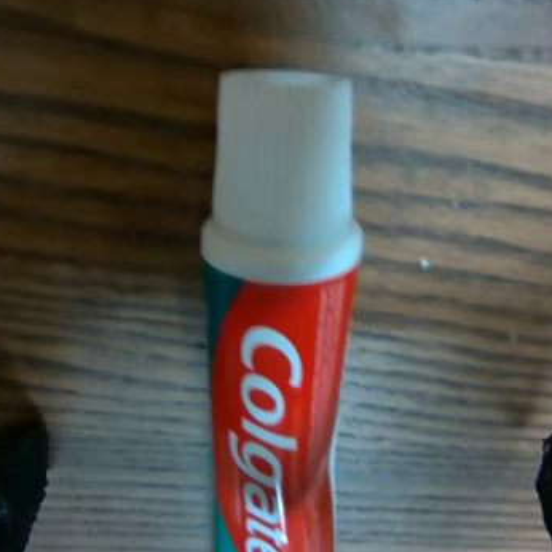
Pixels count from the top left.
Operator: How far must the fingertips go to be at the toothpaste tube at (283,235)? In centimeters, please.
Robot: Distance from the claw tips to the toothpaste tube at (283,235) is estimated at 4.9 cm.
